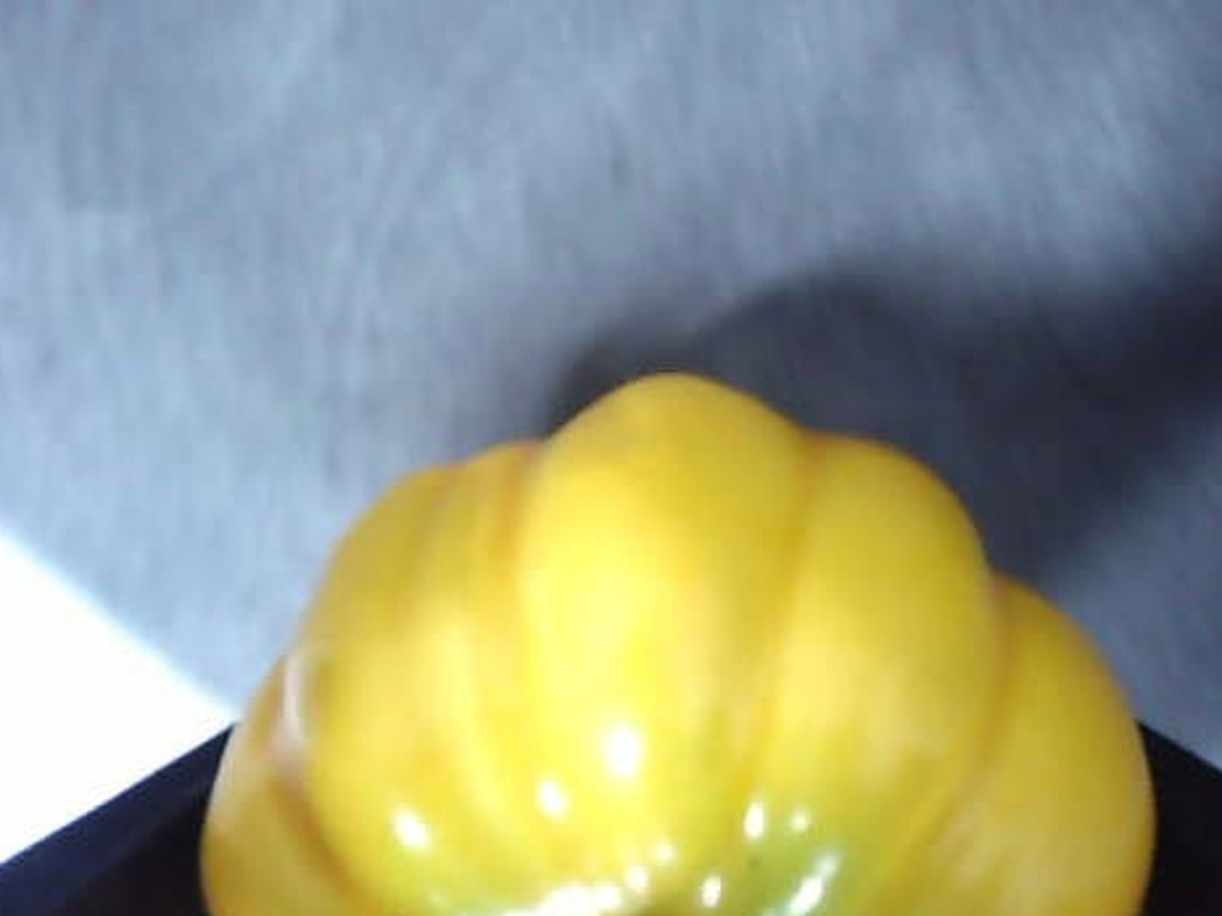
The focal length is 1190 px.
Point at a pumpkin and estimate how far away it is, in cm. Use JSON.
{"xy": [684, 727], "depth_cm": 8.1}
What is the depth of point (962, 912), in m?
0.082
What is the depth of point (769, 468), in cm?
9.1
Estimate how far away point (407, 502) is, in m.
0.097
